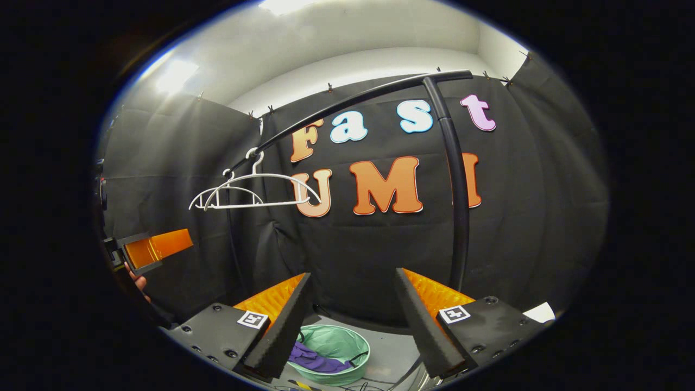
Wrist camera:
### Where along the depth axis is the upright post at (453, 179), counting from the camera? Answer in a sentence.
The upright post at (453, 179) sits about 16.4 cm away.

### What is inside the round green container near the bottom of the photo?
A purple cloth

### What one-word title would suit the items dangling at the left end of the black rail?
Hangers

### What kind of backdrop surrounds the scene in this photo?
Black cloth curtains hang around the area, below a pale ceiling.

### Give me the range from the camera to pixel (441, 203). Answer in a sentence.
It's 79.3 cm away.

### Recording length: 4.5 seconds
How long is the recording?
4.5 seconds

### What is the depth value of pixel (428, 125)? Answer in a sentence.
It's 80.3 cm away.

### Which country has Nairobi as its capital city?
Kenya

